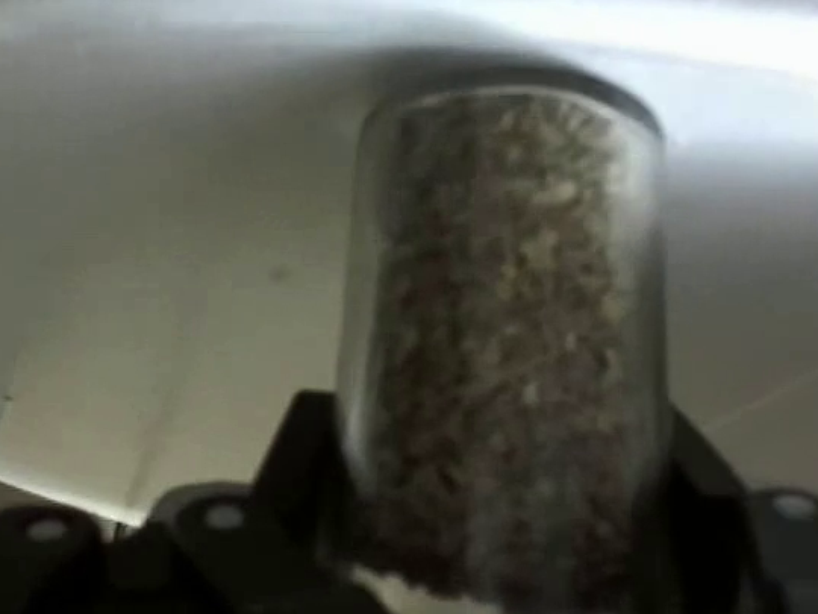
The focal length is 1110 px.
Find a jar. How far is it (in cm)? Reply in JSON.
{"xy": [518, 338], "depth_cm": 13.7}
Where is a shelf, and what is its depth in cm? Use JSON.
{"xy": [46, 234], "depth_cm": 23.6}
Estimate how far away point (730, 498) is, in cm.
13.0
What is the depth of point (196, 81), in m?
0.169
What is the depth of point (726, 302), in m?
0.204
